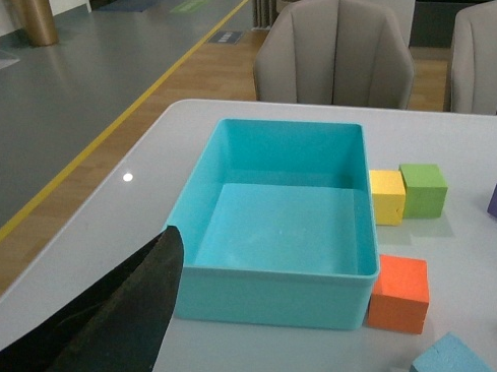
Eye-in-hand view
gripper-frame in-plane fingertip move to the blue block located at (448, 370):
12.0 cm to the right; 27.4 cm down
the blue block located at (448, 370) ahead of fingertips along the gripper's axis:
13.8 cm
